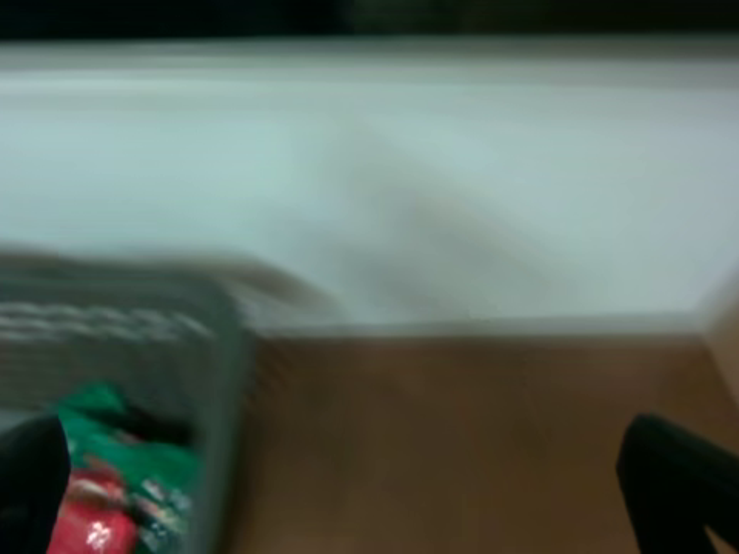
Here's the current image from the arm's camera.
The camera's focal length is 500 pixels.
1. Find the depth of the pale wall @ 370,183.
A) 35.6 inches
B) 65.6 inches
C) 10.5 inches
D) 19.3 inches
D)
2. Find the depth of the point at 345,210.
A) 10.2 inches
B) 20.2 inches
B)
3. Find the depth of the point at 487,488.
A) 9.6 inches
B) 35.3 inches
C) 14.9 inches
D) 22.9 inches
D)
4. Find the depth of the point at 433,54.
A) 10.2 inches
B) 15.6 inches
B)
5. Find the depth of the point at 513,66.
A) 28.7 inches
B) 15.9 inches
B)
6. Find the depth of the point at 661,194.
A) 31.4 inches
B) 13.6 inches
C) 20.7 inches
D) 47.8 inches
C)
